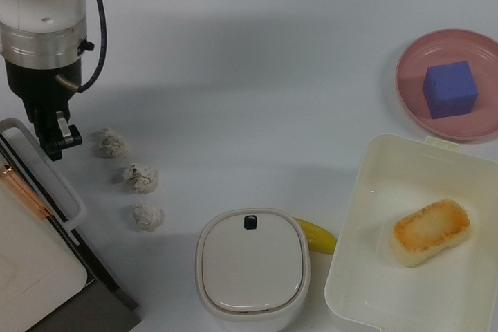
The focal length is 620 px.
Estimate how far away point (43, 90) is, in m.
0.638
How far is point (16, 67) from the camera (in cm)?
61.9
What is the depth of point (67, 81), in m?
0.645
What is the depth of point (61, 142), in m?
0.673
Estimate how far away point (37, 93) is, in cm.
63.8
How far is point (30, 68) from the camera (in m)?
0.624
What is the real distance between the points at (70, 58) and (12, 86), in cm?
8.0
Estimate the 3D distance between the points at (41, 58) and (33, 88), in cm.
5.0
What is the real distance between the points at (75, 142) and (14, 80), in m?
0.091
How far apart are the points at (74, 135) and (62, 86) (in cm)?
6.3
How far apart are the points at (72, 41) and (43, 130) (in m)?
0.149
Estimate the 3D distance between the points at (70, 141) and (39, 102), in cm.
5.5
